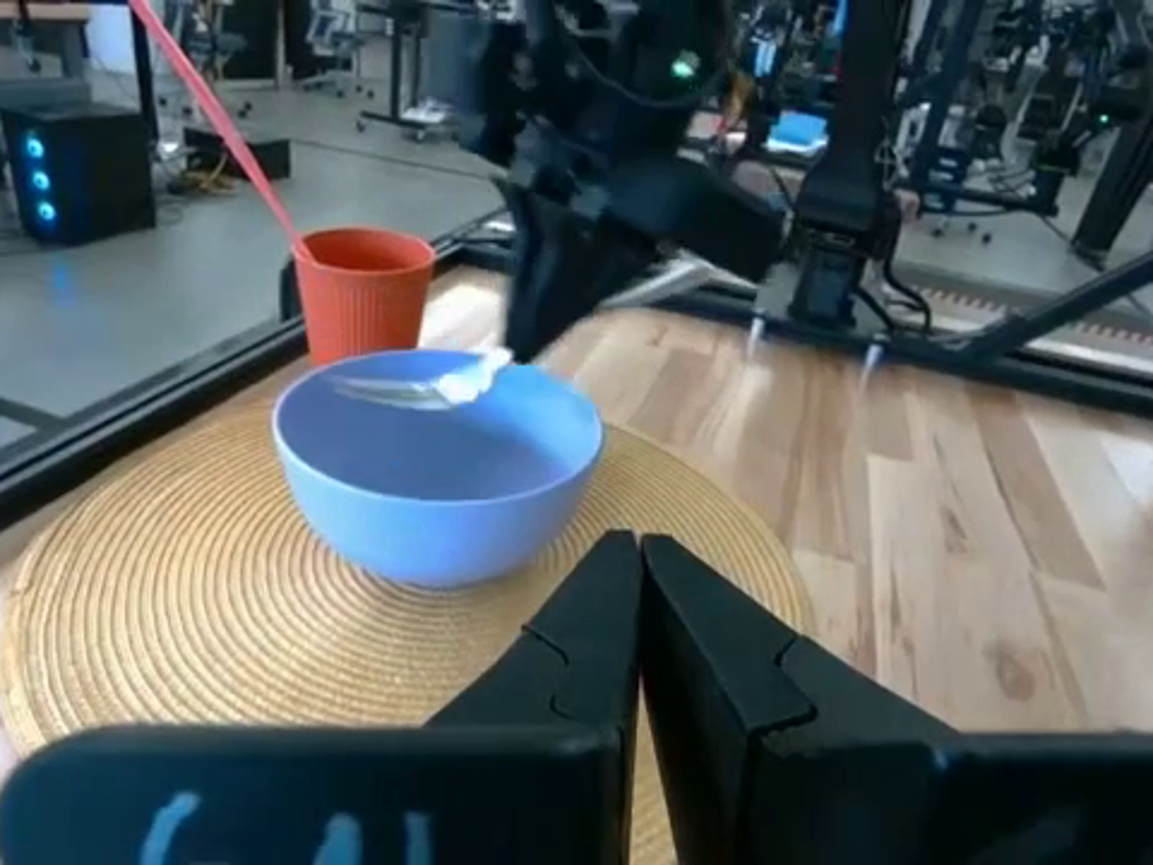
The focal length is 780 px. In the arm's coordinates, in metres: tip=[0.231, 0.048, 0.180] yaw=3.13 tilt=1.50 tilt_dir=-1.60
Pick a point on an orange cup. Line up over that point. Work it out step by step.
Orange cup: at (363, 294)
Spot straight below the gripper: below the picture
Offset right in the picture ≈ -0.124 m
Offset up in the picture ≈ 0.339 m
Picture right, in the arm's axes = (cos(yaw), sin(yaw)) = (cos(3.13), sin(3.13)) = (-1.000, 0.012)
Picture up, in the arm's axes = (-sin(yaw), cos(yaw)) = (-0.012, -1.000)
Move = offset right × picture right + offset up × picture up = -0.124 × (-1.000, 0.012) + 0.339 × (-0.012, -1.000) = (0.120, -0.340) m
New position = tip + move = (0.231, 0.048) + (0.120, -0.340) = (0.351, -0.292) m
Distance to move = √(0.120² + (-0.340)²) = 0.361 m
Lined up already (within 0.02 m)? 0.361 ≥ 0.02, so no
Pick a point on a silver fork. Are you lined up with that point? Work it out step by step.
Silver fork: at (426, 392)
Spot straight below the gripper: below the picture
Offset right in the picture ≈ -0.079 m
Offset up in the picture ≈ 0.299 m
Picture right, in the arm's axes = (cos(yaw), sin(yaw)) = (cos(3.13), sin(3.13)) = (-1.000, 0.012)
Picture up, in the arm's axes = (-sin(yaw), cos(yaw)) = (-0.012, -1.000)
Move = offset right × picture right + offset up × picture up = -0.079 × (-1.000, 0.012) + 0.299 × (-0.012, -1.000) = (0.075, -0.300) m
New position = tip + move = (0.231, 0.048) + (0.075, -0.300) = (0.306, -0.252) m
Distance to move = √(0.075² + (-0.300)²) = 0.309 m
Lined up (within 0.02 m)? 0.309 ≥ 0.02, so no
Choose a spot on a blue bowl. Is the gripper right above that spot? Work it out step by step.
Blue bowl: at (440, 469)
Spot straight below the gripper: below the picture
Offset right in the picture ≈ -0.066 m
Offset up in the picture ≈ 0.280 m
Picture right, in the arm's axes = (cos(yaw), sin(yaw)) = (cos(3.13), sin(3.13)) = (-1.000, 0.012)
Picture up, in the arm's axes = (-sin(yaw), cos(yaw)) = (-0.012, -1.000)
Move = offset right × picture right + offset up × picture up = -0.066 × (-1.000, 0.012) + 0.280 × (-0.012, -1.000) = (0.063, -0.281) m
New position = tip + move = (0.231, 0.048) + (0.063, -0.281) = (0.294, -0.233) m
Distance to move = √(0.063² + (-0.281)²) = 0.288 m
Lined up (within 0.02 m)? 0.288 ≥ 0.02, so no
